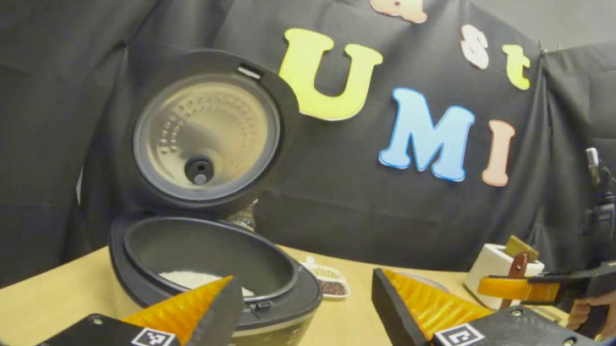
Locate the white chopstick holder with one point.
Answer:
[493, 263]

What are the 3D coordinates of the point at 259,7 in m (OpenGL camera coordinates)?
(-0.184, 0.698, -0.819)

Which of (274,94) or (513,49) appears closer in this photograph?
(274,94)

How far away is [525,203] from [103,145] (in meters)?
1.834

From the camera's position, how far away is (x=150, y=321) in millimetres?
81

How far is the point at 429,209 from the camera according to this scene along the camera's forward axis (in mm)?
975

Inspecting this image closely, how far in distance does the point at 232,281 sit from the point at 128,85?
0.876 meters

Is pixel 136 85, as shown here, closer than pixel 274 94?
No

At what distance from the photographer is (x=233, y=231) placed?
0.413m

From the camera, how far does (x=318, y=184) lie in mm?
890

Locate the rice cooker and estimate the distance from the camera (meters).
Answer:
[211,270], 0.395 meters

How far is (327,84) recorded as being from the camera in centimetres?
88.3

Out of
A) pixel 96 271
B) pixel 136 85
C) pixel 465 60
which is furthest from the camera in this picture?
pixel 465 60

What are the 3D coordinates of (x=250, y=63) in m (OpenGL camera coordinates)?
(-0.074, 0.158, -0.315)

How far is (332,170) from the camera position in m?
0.896

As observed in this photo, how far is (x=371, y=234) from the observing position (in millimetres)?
944

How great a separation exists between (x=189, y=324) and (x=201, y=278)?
32.7 cm

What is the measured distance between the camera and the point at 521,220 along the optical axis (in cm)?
105.3

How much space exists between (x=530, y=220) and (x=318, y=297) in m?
1.423
